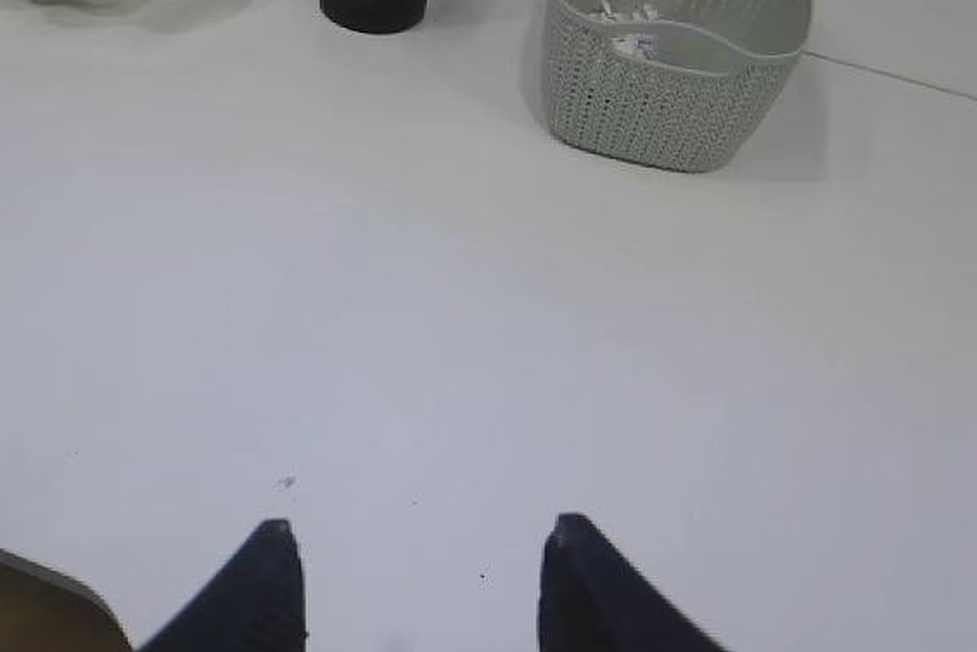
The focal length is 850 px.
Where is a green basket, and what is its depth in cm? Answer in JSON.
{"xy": [675, 70], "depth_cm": 47.8}
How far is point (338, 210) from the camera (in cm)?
49.2
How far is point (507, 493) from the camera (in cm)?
38.3
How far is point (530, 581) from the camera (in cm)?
35.7
